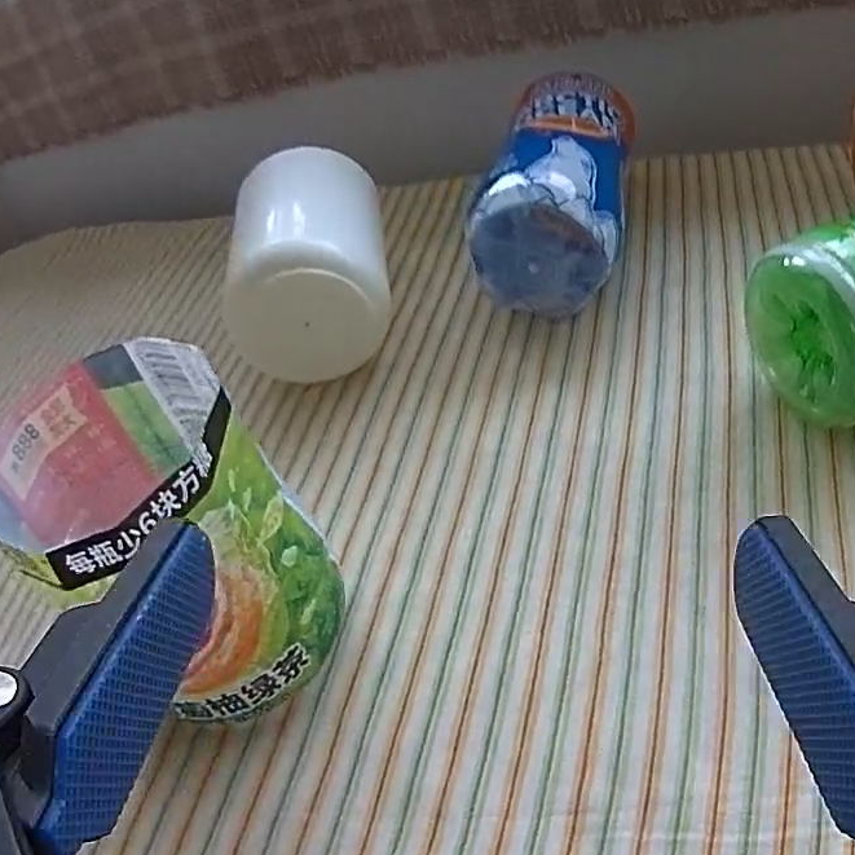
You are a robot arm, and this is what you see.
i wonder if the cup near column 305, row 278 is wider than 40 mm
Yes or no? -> Yes
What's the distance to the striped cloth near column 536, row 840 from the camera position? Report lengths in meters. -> 0.173 m
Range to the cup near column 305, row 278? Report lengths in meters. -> 0.301 m
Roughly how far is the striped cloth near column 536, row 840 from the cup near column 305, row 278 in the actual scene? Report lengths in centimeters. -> 21.2 cm
